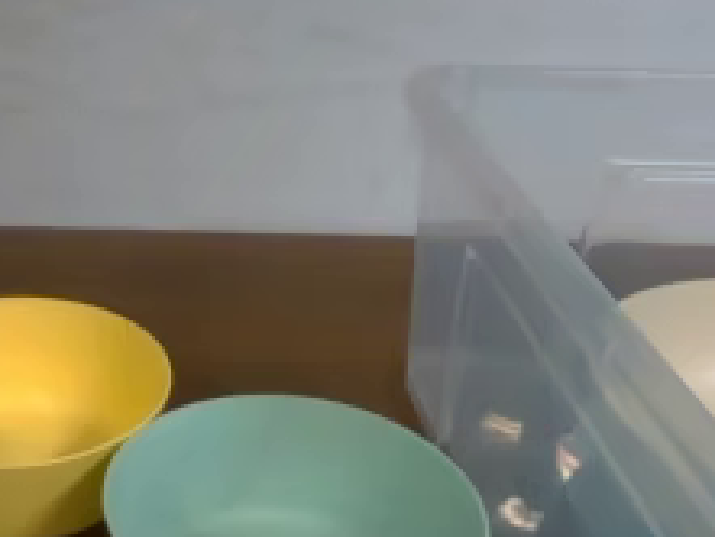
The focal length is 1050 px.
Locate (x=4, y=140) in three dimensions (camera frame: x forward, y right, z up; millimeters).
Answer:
(585, -201, 74)

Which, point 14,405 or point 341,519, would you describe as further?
point 14,405

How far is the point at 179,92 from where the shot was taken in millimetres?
592

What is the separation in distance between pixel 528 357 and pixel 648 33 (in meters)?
0.34

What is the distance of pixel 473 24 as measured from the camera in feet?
1.99

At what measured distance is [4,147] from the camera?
586 millimetres

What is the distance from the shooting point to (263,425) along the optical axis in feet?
1.23

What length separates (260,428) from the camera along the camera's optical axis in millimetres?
374

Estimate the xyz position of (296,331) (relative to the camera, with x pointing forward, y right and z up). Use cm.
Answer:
(53.1, -3.2, -3.2)

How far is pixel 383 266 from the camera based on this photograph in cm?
61.2

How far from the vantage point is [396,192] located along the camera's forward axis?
0.64 metres

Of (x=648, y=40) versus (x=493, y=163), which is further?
(x=648, y=40)

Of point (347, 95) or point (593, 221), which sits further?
point (347, 95)

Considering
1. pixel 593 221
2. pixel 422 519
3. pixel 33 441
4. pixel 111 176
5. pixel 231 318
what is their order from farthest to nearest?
pixel 111 176 > pixel 231 318 > pixel 593 221 > pixel 33 441 > pixel 422 519

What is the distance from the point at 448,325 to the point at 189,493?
0.407 feet

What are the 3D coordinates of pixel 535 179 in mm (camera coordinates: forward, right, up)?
(481, 72, 36)

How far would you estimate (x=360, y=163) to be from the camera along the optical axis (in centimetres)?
62.9

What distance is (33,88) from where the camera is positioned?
0.58 metres

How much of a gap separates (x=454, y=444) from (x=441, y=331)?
0.149 feet

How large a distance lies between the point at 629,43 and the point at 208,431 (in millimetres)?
371

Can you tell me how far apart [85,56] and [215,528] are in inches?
12.06

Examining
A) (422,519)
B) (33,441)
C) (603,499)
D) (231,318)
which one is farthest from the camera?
(231,318)

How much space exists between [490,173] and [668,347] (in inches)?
5.77
